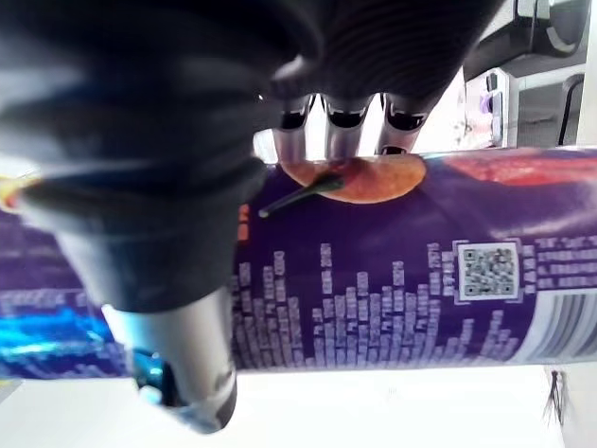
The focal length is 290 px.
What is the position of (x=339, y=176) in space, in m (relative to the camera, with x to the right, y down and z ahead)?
(0.013, -0.015, 0.092)

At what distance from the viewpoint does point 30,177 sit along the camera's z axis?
0.067 metres

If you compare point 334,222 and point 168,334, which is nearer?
point 168,334

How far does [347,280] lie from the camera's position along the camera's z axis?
0.266 ft

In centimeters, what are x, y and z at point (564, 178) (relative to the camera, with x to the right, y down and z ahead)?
(7.9, -1.3, 8.8)

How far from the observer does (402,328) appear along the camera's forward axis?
0.083 metres

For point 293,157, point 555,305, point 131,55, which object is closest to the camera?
point 131,55

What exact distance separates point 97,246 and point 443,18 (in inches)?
3.04

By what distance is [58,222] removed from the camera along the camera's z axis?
0.159 feet

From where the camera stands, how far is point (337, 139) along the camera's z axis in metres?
0.120

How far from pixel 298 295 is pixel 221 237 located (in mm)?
32

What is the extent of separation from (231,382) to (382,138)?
110mm

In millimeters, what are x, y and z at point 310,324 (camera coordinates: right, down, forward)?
(4, 29, 83)

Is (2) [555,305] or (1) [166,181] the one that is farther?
(2) [555,305]

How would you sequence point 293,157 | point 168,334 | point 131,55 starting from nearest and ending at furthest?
point 131,55
point 168,334
point 293,157

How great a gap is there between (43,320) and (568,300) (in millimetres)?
147

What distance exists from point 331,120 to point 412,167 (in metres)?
0.037

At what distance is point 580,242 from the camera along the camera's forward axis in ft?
0.265

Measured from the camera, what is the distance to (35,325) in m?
0.077

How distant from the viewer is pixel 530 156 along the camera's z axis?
0.095 m

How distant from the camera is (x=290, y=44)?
5.4 centimetres

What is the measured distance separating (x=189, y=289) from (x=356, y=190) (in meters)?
0.055
